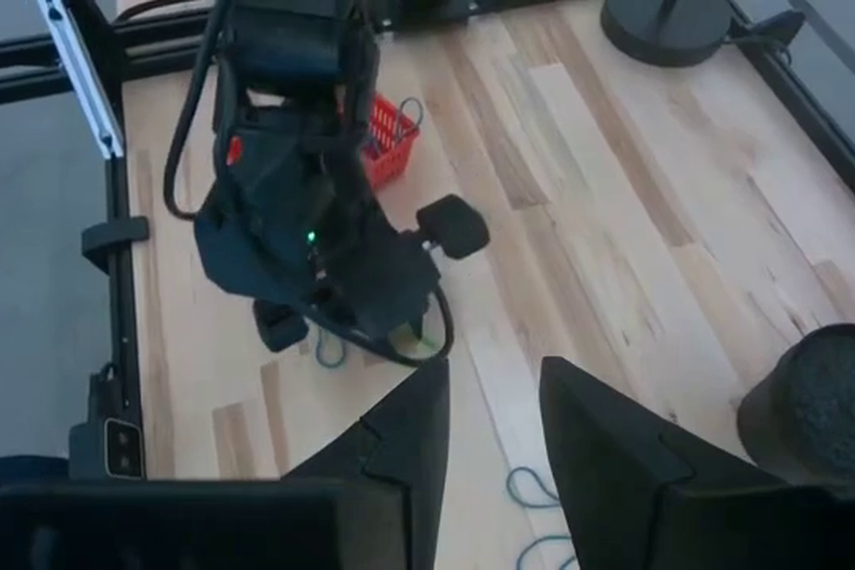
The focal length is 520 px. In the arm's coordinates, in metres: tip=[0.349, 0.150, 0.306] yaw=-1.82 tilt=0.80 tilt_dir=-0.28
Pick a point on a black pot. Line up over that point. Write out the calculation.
Black pot: pixel (773, 437)
Going straight down, the gripper lands at: (449, 490)
Offset right in the image ~ 0.238 m
Offset up in the image ~ 0.033 m
Image right, in the arm's axes = (cos(yaw), sin(yaw)) = (cos(-1.82), sin(-1.82)) = (-0.247, -0.969)
Image up, in the arm's axes = (-sin(yaw), cos(yaw)) = (0.969, -0.247)
Move = offset right * image right + offset up * image up = 0.238 * (-0.247, -0.969) + 0.033 * (0.969, -0.247) = (-0.027, -0.239) m
Target = tip + move = (0.349, 0.150) + (-0.027, -0.239) = (0.322, -0.089) m
Distance to move = sqrt((-0.027)**2 + (-0.239)**2) = 0.241 m
Lined up before the move (within 0.02 m)? 0.241 >= 0.02, so no
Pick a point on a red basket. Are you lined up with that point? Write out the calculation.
Red basket: pixel (387, 159)
Going straight down, the gripper lands at: (449, 490)
Offset right in the image ~ -0.060 m
Offset up in the image ~ 0.288 m
Image right, in the arm's axes = (cos(yaw), sin(yaw)) = (cos(-1.82), sin(-1.82)) = (-0.247, -0.969)
Image up, in the arm's axes = (-sin(yaw), cos(yaw)) = (0.969, -0.247)
Move = offset right * image right + offset up * image up = -0.060 * (-0.247, -0.969) + 0.288 * (0.969, -0.247) = (0.294, -0.013) m
Target = tip + move = (0.349, 0.150) + (0.294, -0.013) = (0.643, 0.137) m
Distance to move = sqrt(0.294**2 + (-0.013)**2) = 0.294 m
Lined up (within 0.02 m)? 0.294 >= 0.02, so no
